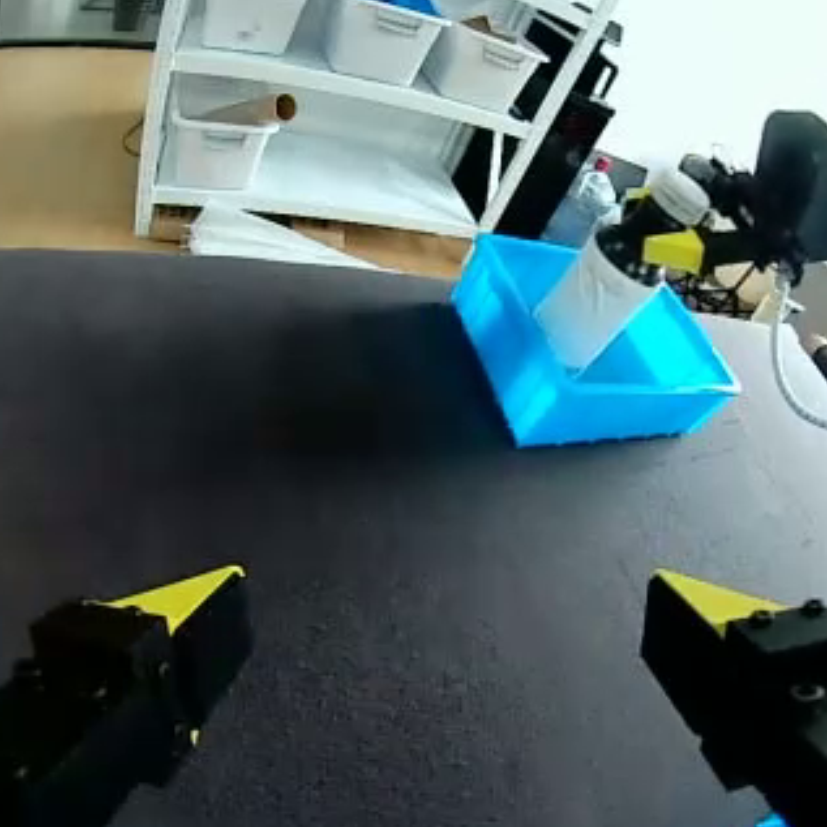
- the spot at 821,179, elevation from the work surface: 269 millimeters
